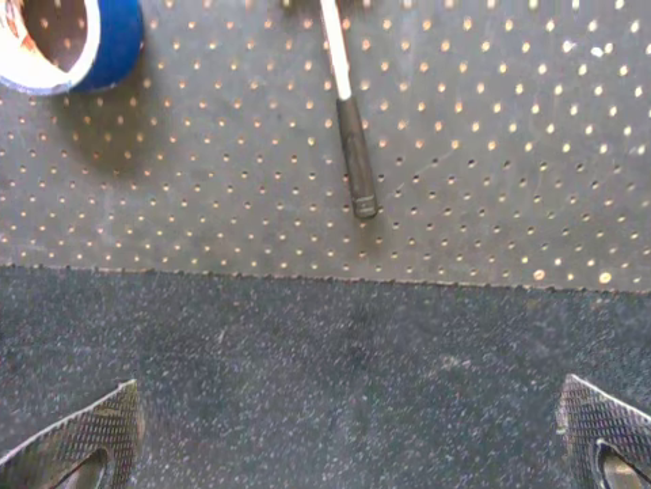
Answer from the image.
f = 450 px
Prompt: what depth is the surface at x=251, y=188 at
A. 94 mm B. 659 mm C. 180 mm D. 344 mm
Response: D

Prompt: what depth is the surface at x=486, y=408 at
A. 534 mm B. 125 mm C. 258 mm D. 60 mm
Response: C

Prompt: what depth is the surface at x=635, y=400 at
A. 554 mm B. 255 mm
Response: B

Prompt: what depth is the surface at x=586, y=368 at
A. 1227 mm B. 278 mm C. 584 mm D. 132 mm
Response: B

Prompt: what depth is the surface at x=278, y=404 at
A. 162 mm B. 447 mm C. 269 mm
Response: C

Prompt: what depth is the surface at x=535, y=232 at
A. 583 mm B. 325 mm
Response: B

